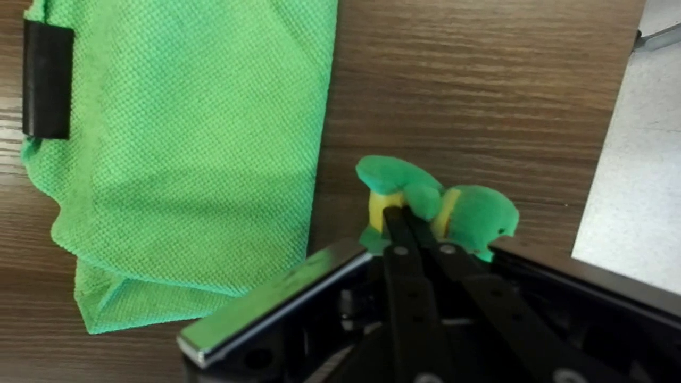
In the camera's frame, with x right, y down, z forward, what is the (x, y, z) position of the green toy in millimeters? (49, 8, 148)
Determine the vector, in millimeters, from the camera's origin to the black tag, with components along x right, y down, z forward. (-124, -65, 165)
